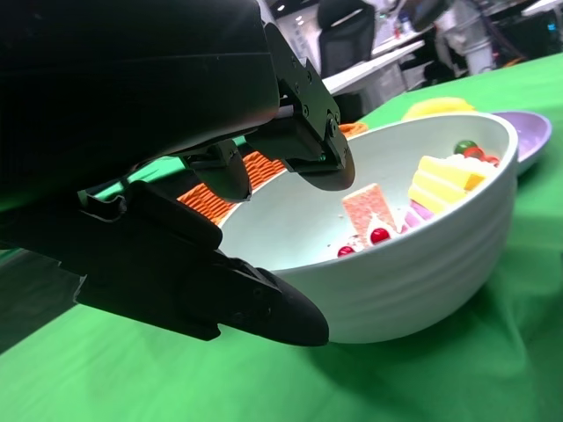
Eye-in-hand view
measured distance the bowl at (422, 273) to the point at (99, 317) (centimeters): 41
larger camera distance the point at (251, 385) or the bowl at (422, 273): point at (251, 385)
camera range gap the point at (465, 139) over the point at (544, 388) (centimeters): 8
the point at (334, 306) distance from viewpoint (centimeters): 15
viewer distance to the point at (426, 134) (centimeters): 25
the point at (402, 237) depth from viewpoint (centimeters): 13
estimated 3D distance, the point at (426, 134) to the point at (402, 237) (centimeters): 15
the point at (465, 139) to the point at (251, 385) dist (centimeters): 21
